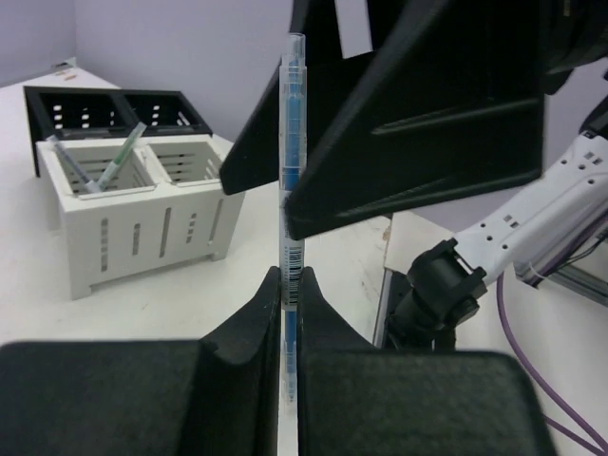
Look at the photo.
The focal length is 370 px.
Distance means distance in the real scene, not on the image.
point-to-point distance the point at (x=215, y=337)–the point at (x=352, y=105) ... 7.0 cm
farther from lens, the point at (x=400, y=219) or the point at (x=486, y=71) ... the point at (x=400, y=219)
front-most of the point at (x=517, y=278), the point at (x=183, y=147) ... the point at (x=183, y=147)
distance camera to the point at (x=264, y=122) ... 17.2 cm
the point at (x=215, y=337) z distance from camera ... 8.3 cm
the point at (x=352, y=105) range from camera ... 10.2 cm
